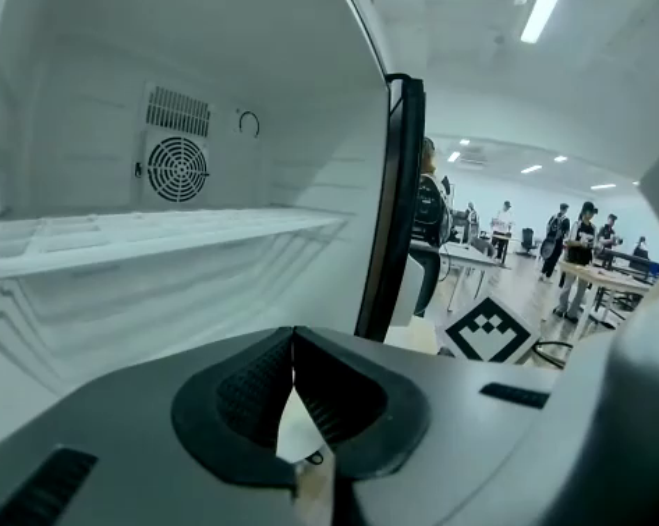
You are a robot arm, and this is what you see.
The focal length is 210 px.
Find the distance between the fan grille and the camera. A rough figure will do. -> Roughly 19 centimeters from the viewpoint.
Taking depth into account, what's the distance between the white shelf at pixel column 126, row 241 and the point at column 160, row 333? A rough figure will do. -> Looks like 25 centimeters.
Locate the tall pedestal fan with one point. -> No tall pedestal fan in view, so I can't say.
